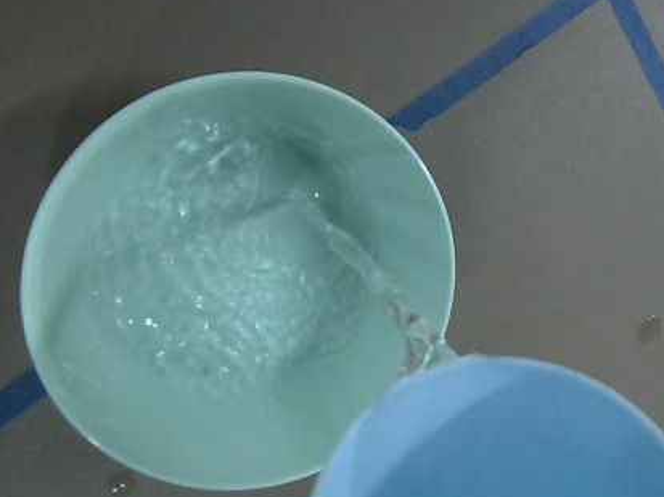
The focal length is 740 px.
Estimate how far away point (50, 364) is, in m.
0.197
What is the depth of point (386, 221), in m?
0.247
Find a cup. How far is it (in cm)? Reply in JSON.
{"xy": [208, 340], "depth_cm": 24.9}
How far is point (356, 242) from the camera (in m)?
0.257
